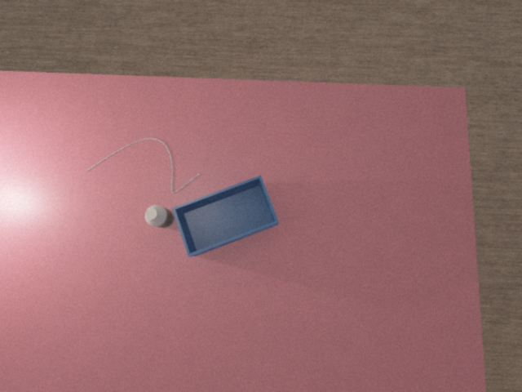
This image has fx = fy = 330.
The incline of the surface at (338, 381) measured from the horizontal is 0°.
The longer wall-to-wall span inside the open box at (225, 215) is 23.9 centimeters.
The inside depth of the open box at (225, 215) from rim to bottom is 10.3 centimeters.
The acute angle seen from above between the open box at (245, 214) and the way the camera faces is 69°.
